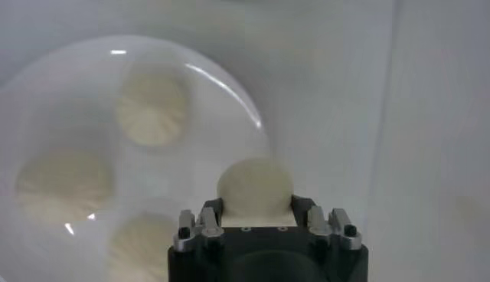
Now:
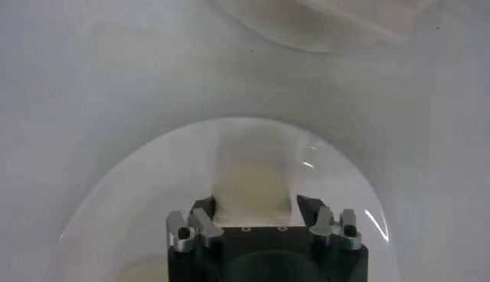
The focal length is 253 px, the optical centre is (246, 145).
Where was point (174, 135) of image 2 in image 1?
[87, 43]
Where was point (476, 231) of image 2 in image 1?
[343, 152]
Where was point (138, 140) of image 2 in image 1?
[57, 50]
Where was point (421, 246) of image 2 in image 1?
[300, 160]
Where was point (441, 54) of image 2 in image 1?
[324, 12]
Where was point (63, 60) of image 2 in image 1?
out of view
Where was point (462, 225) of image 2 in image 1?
[333, 147]
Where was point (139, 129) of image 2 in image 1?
[59, 41]
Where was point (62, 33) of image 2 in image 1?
out of view
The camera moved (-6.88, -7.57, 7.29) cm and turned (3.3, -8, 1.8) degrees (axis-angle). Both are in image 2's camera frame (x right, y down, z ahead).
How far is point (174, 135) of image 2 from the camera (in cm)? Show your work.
Match in image 1: (87, 43)
Lens distortion: small
Without the rotation = (87, 43) rotated by (-3.3, 8, -1.8) degrees = (133, 70)
Parallax in y = 70 − 135 = -65 px
Pixels from centre = 70 − 145 = -75 px
Depth = (focal length × move down − pixels from centre × move ahead) / parallax = (253 × (-7.57) − (-75) × 7.29) / (-65) = (-1915.21 − (-546.75)) / (-65) = -1368.46 / (-65) = 21.1 cm
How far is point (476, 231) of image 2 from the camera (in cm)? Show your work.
Match in image 1: (343, 152)
Lens distortion: small
Without the rotation = (343, 152) rotated by (-3.3, 8, -1.8) degrees = (387, 164)
Parallax in x = 387 − 476 = -89 px
Pixels from centre = 387 − 246 = 141 px
Depth = (focal length × move right − pixels from centre × move ahead) / parallax = (253 × (-6.88) − 141 × 7.29) / (-89) = (-1740.64 − 1027.89) / (-89) = -2768.53 / (-89) = 31.1 cm
